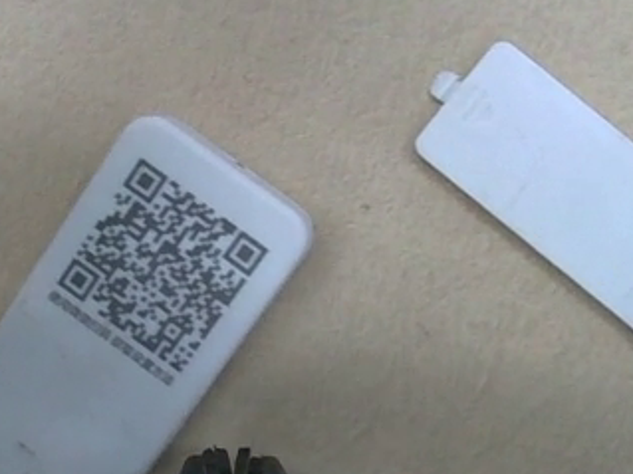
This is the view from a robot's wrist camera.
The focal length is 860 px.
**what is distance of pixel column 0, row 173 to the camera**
Roughly 159 millimetres from the viewpoint.

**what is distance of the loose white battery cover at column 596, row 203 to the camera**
Roughly 153 millimetres from the viewpoint.

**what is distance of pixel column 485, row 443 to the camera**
Roughly 159 millimetres from the viewpoint.

